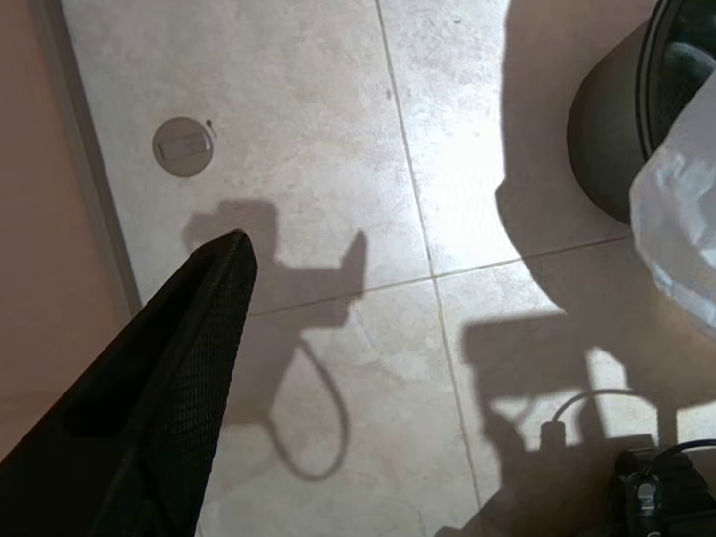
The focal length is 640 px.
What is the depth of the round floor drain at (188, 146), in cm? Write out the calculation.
Real span: about 6.1 cm
Endpoints: (152, 146), (214, 146)
Apparent span = 214 - 152 = 62 px
Depth = focal length * real span / apparent span = 640 * 6.1 / 62 = 63.0 cm
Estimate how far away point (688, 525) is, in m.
0.51
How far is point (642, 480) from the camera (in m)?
0.50
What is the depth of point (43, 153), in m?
0.54
